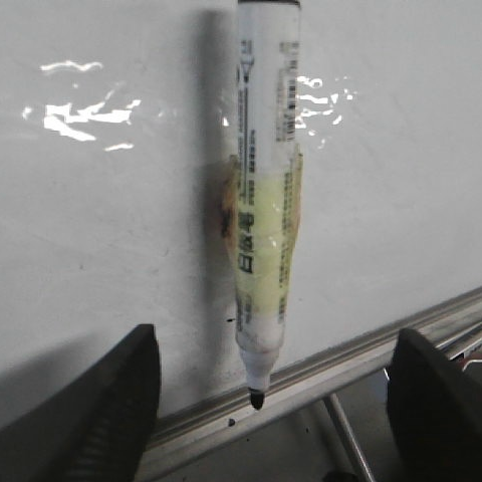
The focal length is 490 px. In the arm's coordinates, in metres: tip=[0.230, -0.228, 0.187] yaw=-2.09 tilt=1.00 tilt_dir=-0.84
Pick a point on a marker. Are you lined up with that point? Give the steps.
Marker: pixel (264, 201)
Where the gripper would land if lowered vertically: (185, 412)
Error right in the picture ≈ -0.008 m, ignoring height (the point only appears right of the landing spot because of the viewpoint)
Error up in the picture ≈ 0.039 m
Picture right, in the arm's axes = (cos(yaw), sin(yaw)) = (cos(-2.09), sin(-2.09)) = (-0.496, -0.868)
Picture up, in the arm's axes = (-sin(yaw), cos(yaw)) = (0.868, -0.496)
Move = error right * picture right + error up * picture up = -0.008 * (-0.496, -0.868) + 0.039 * (0.868, -0.496) = (0.038, -0.012) m
New position = tip + move = (0.230, -0.228) + (0.038, -0.012) = (0.268, -0.240) m
Length of the move = sqrt(0.038^2 + (-0.012)^2) = 0.040 m
Lined up (within 0.02 m)? 0.040 >= 0.02, so no
